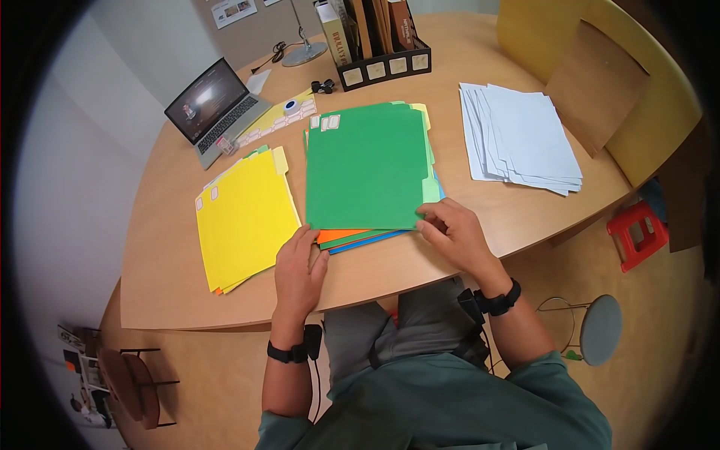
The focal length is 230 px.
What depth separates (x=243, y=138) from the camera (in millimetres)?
604

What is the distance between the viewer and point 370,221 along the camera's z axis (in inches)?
16.24

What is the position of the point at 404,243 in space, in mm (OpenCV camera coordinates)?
(66, 28, 398)

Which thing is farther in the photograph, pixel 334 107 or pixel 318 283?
pixel 334 107

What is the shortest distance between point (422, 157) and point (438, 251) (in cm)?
19.4

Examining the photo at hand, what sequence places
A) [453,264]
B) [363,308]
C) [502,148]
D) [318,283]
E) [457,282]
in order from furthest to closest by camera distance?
[363,308]
[457,282]
[502,148]
[318,283]
[453,264]

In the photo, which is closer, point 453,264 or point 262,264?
point 453,264

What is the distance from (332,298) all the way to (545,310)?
1.137 metres

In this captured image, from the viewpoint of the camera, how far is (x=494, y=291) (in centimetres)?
30.6

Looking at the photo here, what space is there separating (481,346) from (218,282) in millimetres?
612

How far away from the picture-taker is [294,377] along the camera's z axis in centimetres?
32.5

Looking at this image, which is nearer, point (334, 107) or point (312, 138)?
point (312, 138)

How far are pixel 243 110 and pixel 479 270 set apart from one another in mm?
862

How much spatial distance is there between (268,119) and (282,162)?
0.229 metres

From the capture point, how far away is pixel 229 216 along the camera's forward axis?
18.44 inches

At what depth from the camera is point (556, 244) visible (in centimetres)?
92.1

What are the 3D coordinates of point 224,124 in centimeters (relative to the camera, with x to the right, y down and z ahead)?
(-51.7, -37.7, 66.3)

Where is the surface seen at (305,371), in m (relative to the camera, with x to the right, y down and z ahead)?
(-0.114, 0.269, 0.360)

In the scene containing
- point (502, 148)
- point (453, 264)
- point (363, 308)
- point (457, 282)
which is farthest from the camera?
point (363, 308)

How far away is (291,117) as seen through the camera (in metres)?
0.593

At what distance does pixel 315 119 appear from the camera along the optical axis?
20.62 inches

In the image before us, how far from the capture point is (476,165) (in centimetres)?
42.7

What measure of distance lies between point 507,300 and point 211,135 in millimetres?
981
